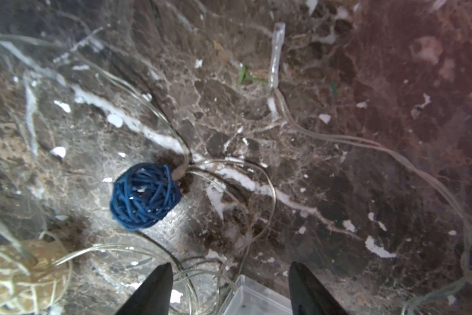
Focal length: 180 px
The lateral correction needed for the blue ball at [143, 195] is to the left.
